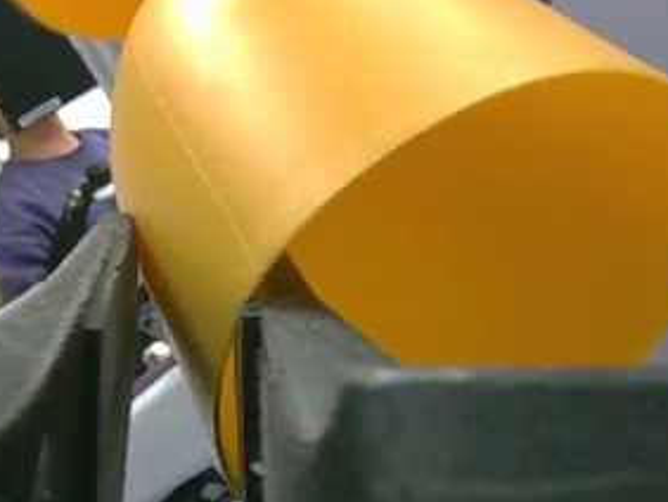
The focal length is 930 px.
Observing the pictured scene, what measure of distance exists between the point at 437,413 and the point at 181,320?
0.092m

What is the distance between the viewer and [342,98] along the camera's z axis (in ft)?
0.375

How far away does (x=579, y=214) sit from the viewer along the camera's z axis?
0.552 ft

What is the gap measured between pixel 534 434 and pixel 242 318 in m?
0.076

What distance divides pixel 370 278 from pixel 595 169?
0.046 m

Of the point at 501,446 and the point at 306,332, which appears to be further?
the point at 306,332

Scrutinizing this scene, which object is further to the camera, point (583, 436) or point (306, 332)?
point (306, 332)

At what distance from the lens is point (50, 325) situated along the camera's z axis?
0.309 ft

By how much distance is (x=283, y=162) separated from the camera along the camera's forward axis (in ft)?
0.374

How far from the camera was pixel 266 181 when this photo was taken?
0.114m

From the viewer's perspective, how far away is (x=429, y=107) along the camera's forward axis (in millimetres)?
108

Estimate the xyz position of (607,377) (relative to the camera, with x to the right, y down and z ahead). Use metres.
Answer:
(0.010, 0.005, 0.037)

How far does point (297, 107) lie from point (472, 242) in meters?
0.069

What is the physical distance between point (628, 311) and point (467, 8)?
69mm

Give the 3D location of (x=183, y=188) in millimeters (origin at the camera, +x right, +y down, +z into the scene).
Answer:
(-21, -9, 128)

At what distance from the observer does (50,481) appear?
0.213ft

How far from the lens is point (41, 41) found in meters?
0.957

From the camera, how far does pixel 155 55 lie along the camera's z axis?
0.144 metres

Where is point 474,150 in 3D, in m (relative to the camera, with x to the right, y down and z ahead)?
(0.025, -0.019, 0.172)

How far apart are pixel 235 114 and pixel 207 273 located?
2.2 cm
